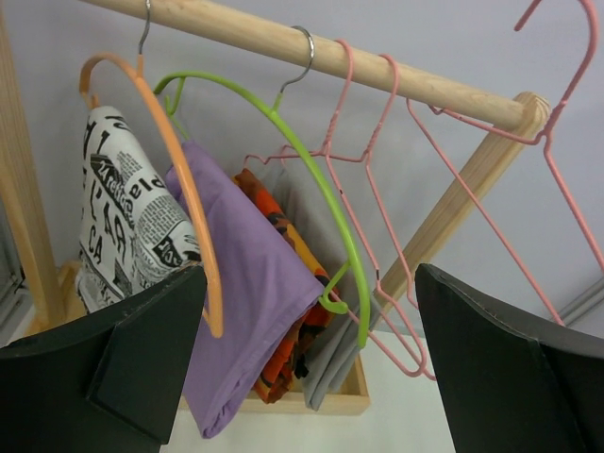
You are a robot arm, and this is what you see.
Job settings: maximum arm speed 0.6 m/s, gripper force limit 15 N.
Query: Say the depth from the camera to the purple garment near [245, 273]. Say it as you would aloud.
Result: forty centimetres
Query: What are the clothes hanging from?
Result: They are on hangers on a wooden clothes rack in front of a plain, pale wall.
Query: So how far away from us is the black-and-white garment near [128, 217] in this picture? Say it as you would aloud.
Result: thirty-six centimetres
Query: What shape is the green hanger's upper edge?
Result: It is a long, smooth curve, like an arch.
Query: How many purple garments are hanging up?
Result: One
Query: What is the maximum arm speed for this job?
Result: 0.6 m/s
